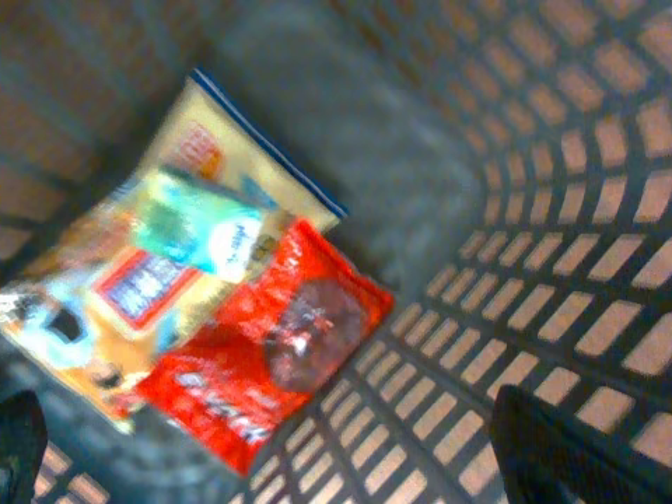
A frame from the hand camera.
How wide must the gripper open to fit around the shiny red packet at (244, 375) (centimeters)?

Around 8.4 centimetres, I'd say.

How long is the shiny red packet at (244, 375) (centimeters)?

It measures roughly 15.3 centimetres.

